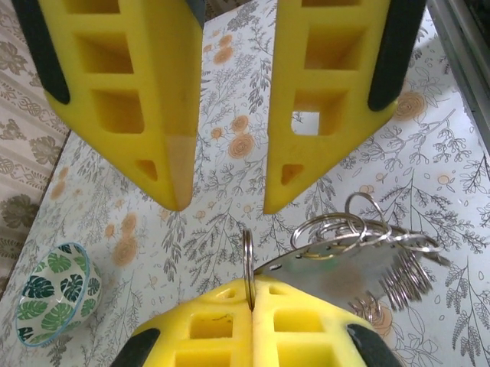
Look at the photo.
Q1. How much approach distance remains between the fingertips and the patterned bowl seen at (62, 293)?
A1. Approximately 235 mm

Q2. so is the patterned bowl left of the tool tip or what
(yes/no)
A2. Yes

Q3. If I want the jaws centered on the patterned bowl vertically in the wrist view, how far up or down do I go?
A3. 248 mm down

